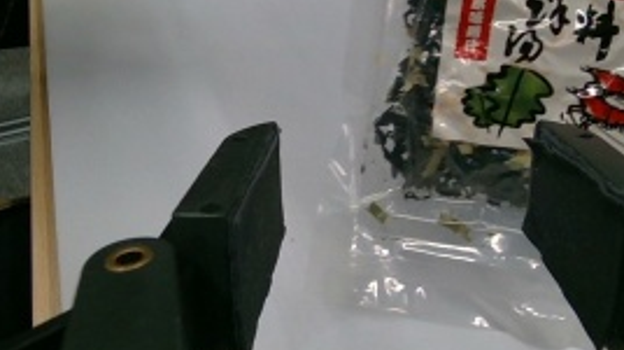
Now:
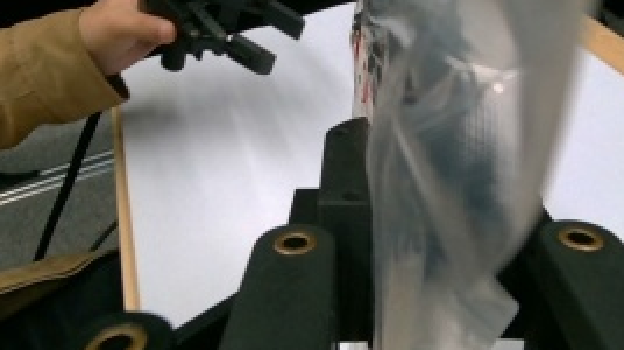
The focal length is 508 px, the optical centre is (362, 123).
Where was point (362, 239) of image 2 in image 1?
on the gripper
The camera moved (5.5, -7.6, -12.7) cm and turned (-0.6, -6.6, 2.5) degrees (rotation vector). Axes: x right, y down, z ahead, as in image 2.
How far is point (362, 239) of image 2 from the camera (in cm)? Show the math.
In image 1: it moves with the camera, so can't triangulate
Estimated depth ≈ 8.5 cm
